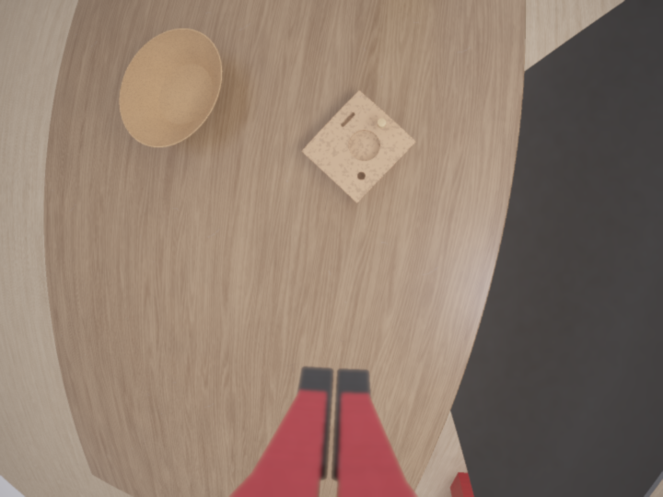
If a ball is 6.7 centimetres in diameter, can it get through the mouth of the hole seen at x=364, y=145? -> No
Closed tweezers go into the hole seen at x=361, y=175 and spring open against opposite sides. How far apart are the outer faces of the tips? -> 1.0 centimetres
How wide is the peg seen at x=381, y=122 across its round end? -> 1.0 centimetres
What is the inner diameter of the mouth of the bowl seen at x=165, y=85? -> 15.9 centimetres
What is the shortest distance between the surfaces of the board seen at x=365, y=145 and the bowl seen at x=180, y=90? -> 12.0 centimetres
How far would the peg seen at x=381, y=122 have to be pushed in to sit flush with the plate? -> 1.4 centimetres
